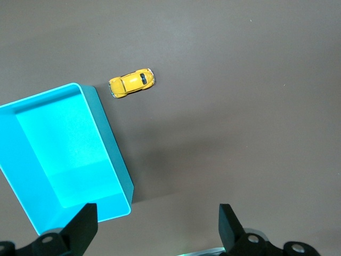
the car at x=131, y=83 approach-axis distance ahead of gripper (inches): 12.8
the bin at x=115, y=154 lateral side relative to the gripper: left
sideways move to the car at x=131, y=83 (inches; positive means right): -3.3
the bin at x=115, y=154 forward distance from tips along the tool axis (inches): 13.3
